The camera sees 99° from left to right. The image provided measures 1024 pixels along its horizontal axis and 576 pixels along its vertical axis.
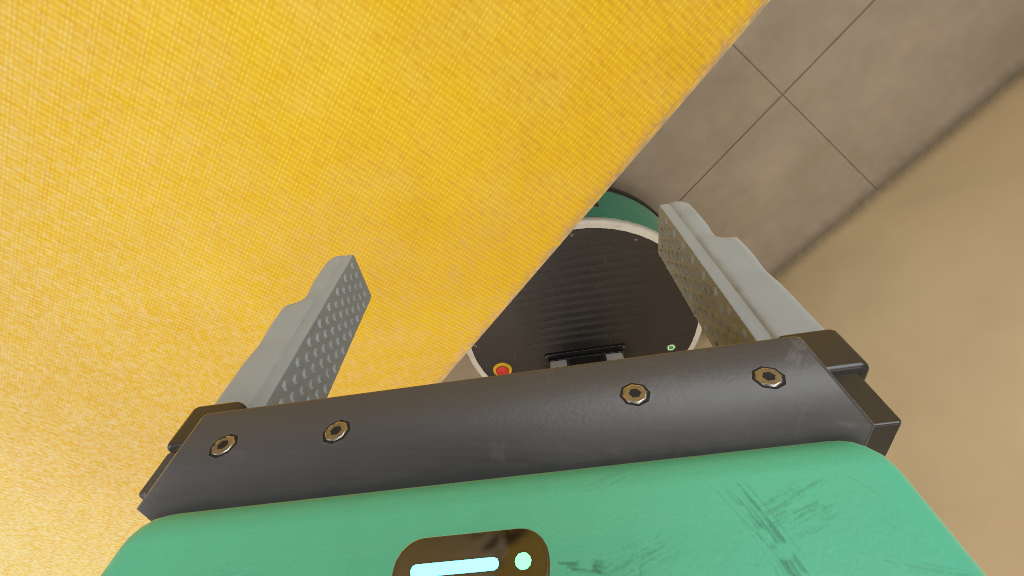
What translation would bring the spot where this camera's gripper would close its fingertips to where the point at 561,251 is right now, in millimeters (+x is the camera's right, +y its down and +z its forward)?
(106, -64, 761)

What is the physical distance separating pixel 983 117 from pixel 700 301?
1.41 meters

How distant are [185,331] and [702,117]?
1.07 m

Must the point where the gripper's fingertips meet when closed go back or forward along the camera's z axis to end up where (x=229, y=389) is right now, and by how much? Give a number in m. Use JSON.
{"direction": "back", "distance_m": 0.055}

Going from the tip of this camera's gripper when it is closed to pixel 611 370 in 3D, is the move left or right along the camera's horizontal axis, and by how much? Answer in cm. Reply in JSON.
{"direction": "right", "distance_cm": 1.9}

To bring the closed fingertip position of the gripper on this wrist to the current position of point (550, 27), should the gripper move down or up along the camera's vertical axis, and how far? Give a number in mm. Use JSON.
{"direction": "up", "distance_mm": 139}

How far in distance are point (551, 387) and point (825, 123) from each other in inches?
50.68

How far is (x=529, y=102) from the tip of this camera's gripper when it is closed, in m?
0.16

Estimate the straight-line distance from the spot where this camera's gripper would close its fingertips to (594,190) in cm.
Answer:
17.3

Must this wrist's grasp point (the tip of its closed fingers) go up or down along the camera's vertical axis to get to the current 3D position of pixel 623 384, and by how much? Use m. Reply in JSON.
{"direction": "down", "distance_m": 0.029}

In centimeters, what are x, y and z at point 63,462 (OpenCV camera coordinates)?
(-49.0, 19.1, 48.2)

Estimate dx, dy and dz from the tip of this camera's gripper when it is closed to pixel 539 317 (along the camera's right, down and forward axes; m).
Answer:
(0.066, 0.081, 0.858)

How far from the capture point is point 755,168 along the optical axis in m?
1.11

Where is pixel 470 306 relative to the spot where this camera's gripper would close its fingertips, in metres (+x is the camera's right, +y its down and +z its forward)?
(-0.033, 0.028, 0.206)

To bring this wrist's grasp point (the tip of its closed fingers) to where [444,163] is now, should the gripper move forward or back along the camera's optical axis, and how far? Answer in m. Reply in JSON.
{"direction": "forward", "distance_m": 0.138}

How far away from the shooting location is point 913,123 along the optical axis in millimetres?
1050

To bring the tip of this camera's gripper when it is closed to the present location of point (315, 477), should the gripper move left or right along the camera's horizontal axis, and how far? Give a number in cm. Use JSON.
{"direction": "left", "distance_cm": 2.8}

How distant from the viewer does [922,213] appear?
1.02 metres

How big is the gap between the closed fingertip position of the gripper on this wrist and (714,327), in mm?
77

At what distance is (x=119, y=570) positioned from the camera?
0.198 ft
